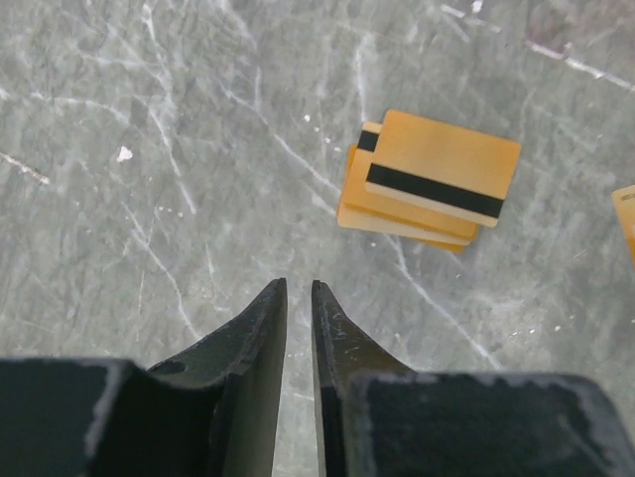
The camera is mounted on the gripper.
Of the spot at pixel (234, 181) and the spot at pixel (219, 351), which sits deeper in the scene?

the spot at pixel (234, 181)

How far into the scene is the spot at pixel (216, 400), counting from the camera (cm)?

5.3 cm

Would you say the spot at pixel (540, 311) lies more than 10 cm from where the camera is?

yep

